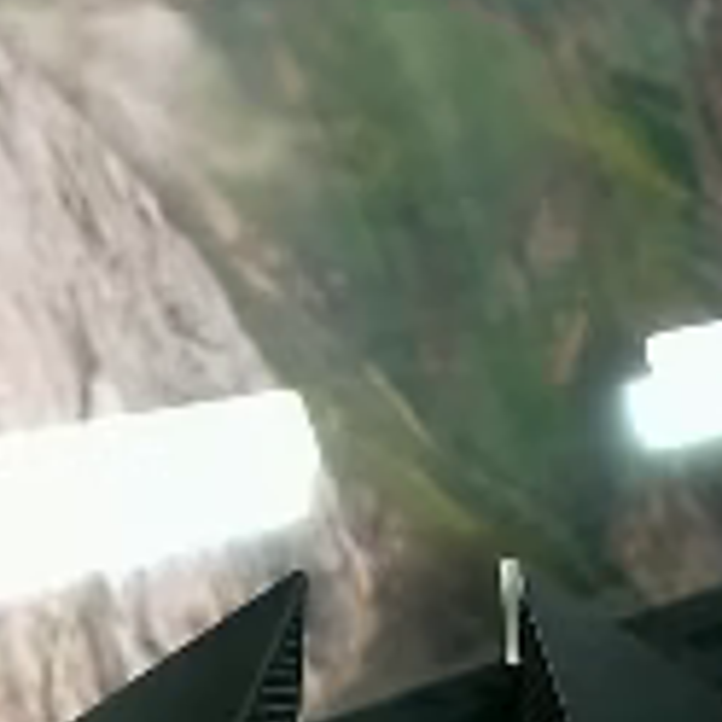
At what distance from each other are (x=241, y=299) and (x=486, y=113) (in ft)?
0.526

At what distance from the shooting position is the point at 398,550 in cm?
50.1

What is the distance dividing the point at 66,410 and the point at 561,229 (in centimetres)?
24.1

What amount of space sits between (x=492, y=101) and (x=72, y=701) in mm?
318

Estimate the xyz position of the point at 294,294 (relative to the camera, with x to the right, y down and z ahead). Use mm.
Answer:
(-25, -25, 521)

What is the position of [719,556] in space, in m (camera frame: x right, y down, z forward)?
(0.149, 0.081, 0.574)

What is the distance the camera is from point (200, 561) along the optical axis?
0.463 metres

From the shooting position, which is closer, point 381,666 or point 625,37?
point 381,666

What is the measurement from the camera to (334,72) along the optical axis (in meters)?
0.572

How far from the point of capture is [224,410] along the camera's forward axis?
48.9cm

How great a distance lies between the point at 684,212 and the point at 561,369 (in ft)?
0.397

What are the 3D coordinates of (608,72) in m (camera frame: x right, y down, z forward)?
(0.115, -0.134, 0.653)

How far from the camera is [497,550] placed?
1.711 ft

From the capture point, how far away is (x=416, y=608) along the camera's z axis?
0.495m

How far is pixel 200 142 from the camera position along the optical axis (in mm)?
527

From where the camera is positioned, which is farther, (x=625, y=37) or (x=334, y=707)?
(x=625, y=37)

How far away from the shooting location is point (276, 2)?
57.1cm

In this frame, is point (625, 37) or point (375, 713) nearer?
point (375, 713)

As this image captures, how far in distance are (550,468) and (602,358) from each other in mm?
63

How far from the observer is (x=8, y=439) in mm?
448

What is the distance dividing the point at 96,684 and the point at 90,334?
0.118m
